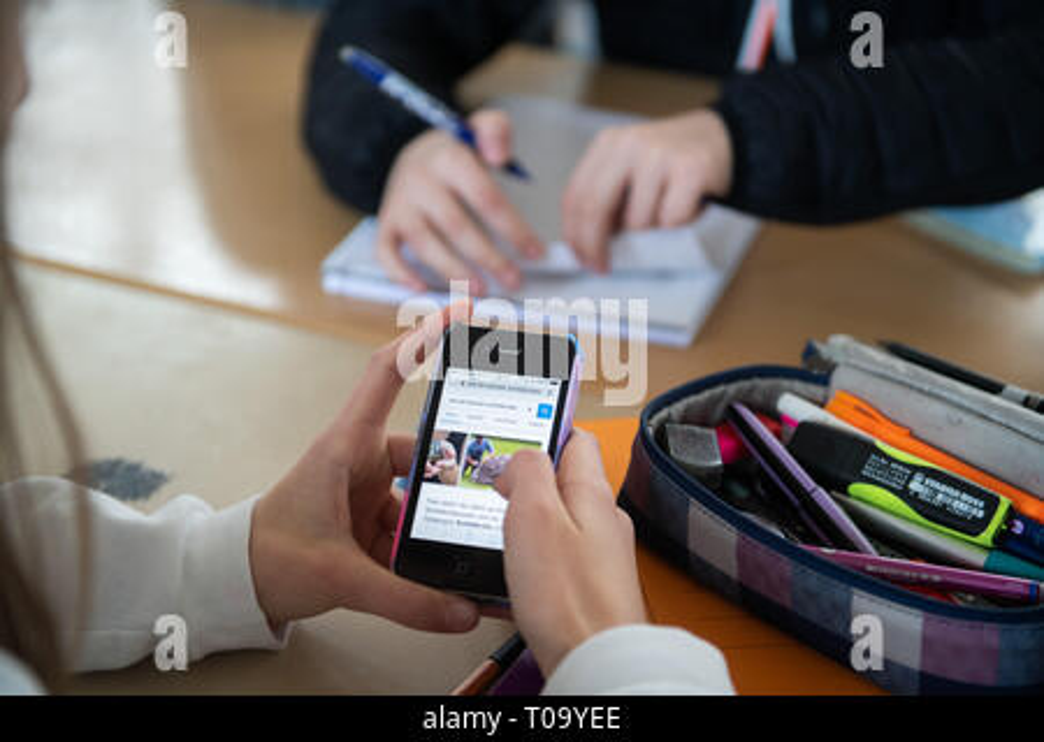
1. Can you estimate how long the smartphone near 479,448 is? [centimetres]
11.2 centimetres.
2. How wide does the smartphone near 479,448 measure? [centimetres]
5.7 centimetres.
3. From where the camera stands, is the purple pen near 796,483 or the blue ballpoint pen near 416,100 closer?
The purple pen.
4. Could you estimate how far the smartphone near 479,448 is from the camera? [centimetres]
63.6 centimetres.
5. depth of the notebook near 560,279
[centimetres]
85.7 centimetres.
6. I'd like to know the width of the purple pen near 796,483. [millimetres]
12 millimetres.
